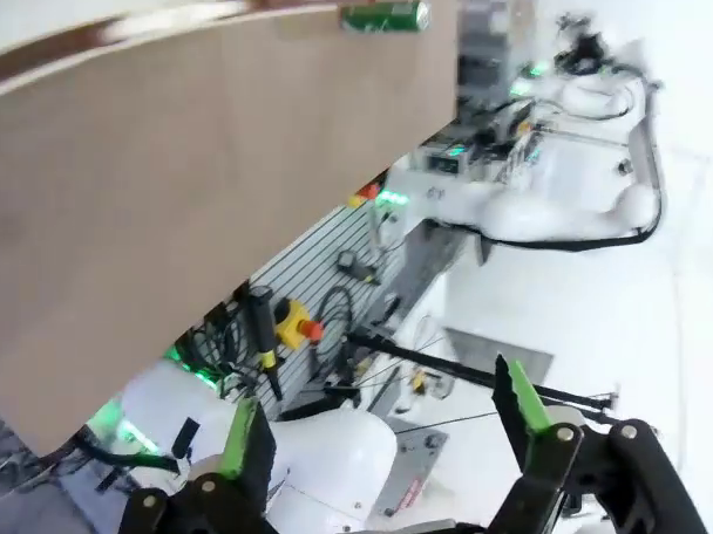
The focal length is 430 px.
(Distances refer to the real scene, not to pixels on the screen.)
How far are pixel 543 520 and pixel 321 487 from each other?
0.43 m

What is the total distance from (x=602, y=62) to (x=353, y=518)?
1008 millimetres

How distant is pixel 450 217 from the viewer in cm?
107.8

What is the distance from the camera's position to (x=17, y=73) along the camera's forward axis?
112 mm

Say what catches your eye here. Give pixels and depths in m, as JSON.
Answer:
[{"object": "can", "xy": [384, 18], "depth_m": 0.547}]

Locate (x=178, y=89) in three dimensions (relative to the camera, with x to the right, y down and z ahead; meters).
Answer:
(-0.185, -0.186, 0.391)

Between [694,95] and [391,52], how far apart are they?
422.7 cm

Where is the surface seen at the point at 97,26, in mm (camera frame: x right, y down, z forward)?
(-109, -102, 135)

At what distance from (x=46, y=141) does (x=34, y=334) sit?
0.579ft

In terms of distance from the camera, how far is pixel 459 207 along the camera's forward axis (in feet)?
3.46

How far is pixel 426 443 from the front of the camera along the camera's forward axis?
4.155 ft

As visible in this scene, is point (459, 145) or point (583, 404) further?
point (459, 145)

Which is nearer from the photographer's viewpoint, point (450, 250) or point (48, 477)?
point (48, 477)

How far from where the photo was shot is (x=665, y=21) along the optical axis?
2.81m

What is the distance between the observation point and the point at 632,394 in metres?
2.77

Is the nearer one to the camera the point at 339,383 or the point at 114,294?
the point at 114,294

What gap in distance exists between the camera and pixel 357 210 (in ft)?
3.55

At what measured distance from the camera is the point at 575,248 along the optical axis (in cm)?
90.8
